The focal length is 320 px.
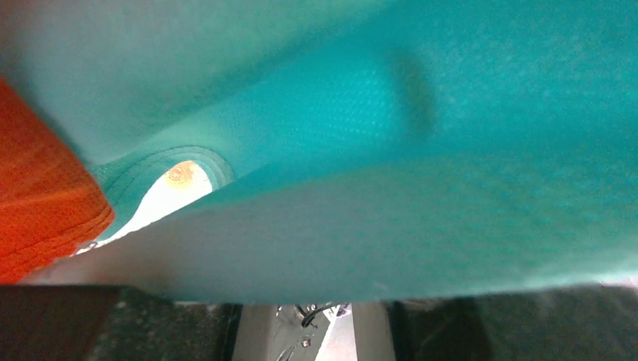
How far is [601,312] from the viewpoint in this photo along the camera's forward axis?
0.033 metres

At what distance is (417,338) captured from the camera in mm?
52

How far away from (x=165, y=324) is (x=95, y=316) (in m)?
0.013

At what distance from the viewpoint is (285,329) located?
460 mm

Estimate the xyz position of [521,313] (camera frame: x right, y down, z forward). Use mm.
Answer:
(21, 13, 33)

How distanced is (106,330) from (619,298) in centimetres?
5.5

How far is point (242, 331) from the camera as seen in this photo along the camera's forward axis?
0.073 m

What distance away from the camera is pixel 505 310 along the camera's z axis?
0.111ft

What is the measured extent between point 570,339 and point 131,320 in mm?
46

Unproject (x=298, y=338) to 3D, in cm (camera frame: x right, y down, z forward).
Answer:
(-3.3, 23.1, 48.1)

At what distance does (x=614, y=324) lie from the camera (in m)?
0.032

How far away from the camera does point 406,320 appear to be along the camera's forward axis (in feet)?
0.163

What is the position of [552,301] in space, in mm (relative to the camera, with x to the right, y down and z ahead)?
(26, 13, 35)

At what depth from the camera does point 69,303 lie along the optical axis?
3.4 centimetres

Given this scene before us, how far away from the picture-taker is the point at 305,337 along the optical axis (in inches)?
19.51

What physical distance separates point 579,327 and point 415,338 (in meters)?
0.026
